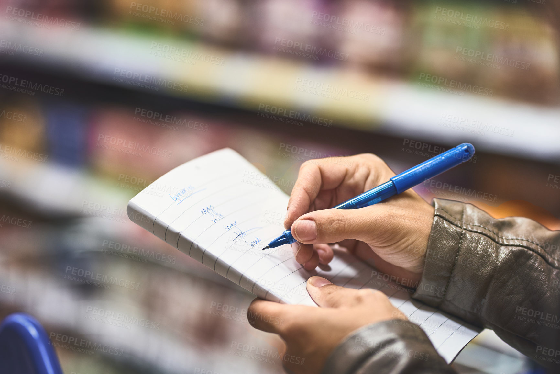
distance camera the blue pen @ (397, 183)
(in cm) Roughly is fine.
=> roughly 26cm
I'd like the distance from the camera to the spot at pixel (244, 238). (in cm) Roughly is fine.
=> roughly 25cm
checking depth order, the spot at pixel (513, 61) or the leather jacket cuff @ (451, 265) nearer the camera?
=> the leather jacket cuff @ (451, 265)
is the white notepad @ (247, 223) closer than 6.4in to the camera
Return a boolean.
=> false
